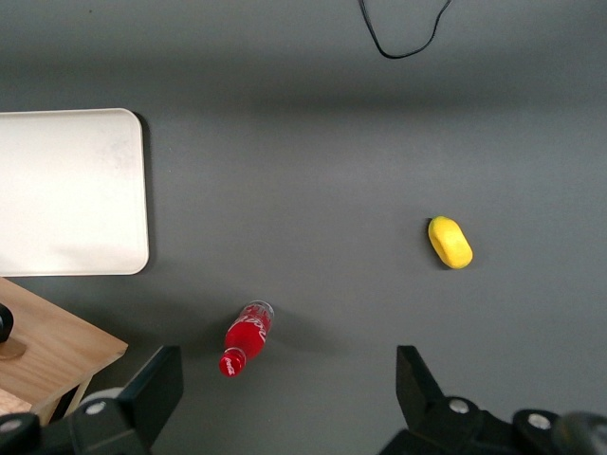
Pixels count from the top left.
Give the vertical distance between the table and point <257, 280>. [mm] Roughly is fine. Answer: 0
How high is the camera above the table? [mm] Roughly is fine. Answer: 593
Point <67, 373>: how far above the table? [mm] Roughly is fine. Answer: 257
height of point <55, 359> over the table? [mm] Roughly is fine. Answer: 246
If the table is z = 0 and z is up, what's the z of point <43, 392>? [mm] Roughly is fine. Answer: 291
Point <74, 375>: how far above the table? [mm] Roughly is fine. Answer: 254
